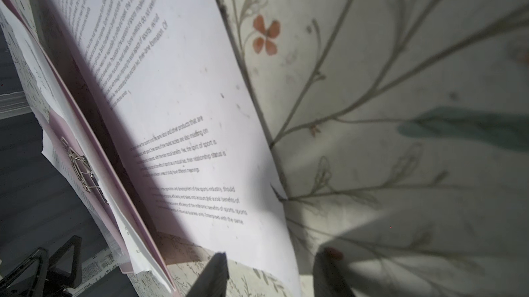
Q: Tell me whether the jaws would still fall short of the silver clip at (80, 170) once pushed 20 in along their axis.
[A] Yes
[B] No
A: [B]
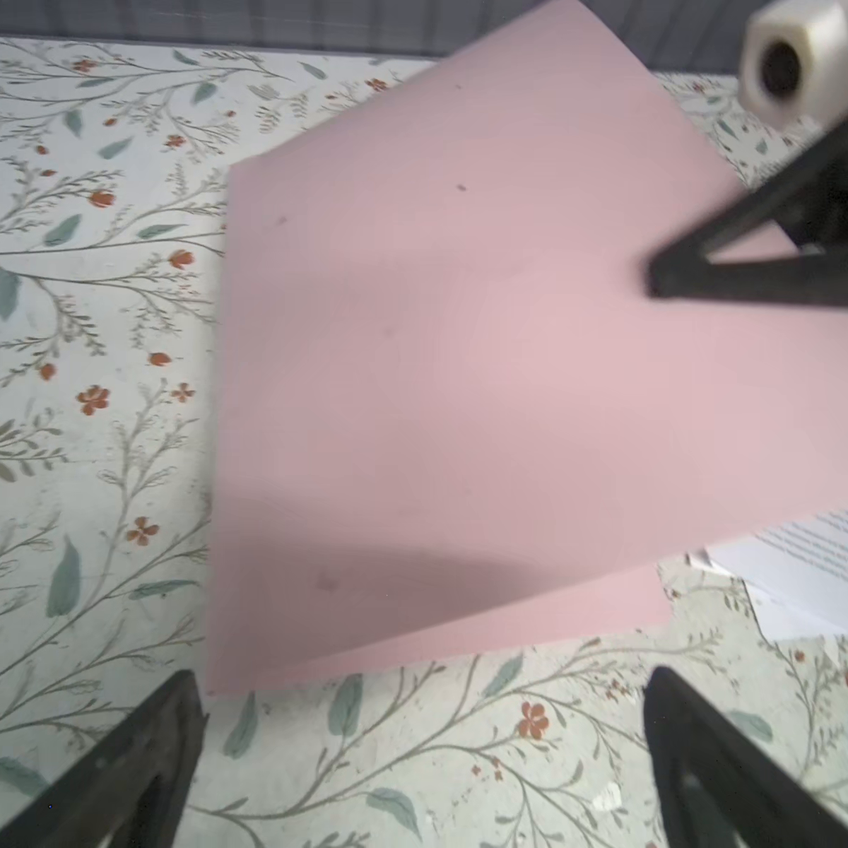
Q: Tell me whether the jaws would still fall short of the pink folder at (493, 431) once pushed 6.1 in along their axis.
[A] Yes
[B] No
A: [B]
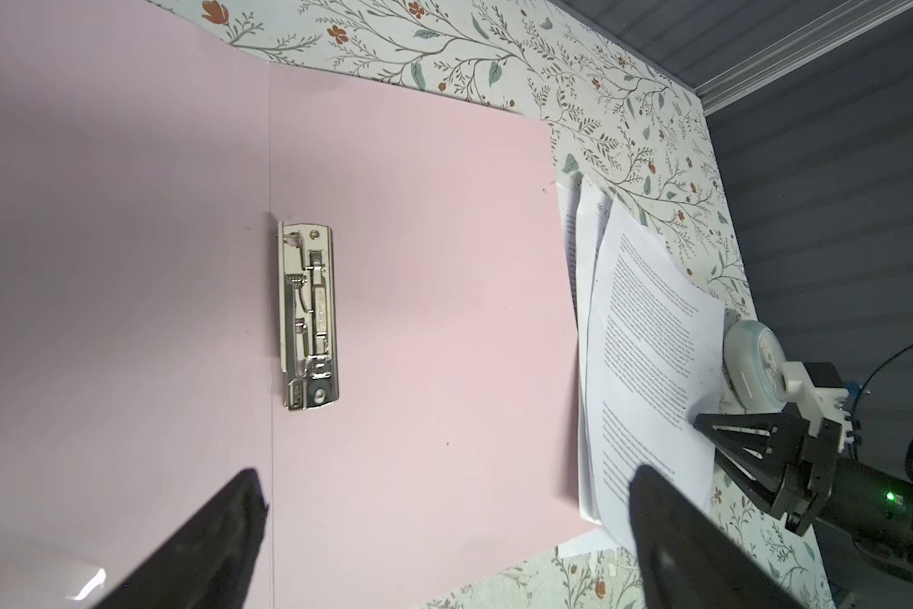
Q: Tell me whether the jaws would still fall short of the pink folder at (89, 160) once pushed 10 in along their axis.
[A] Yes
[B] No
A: [B]
